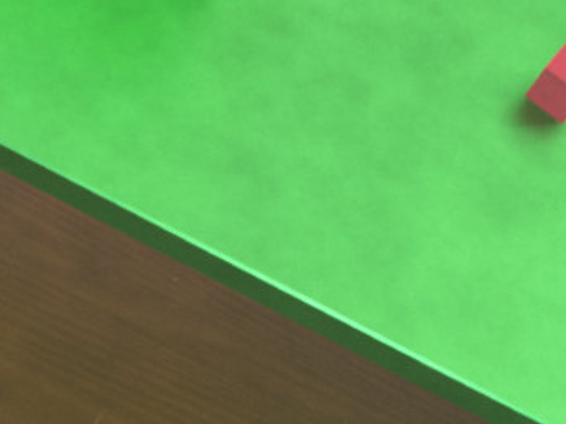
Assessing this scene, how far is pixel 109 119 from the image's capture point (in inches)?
47.19

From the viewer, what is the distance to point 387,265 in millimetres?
1208

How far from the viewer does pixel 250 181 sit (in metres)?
1.209

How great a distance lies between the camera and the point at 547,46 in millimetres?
1379

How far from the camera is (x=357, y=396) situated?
1917 mm

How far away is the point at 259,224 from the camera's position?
1192 millimetres
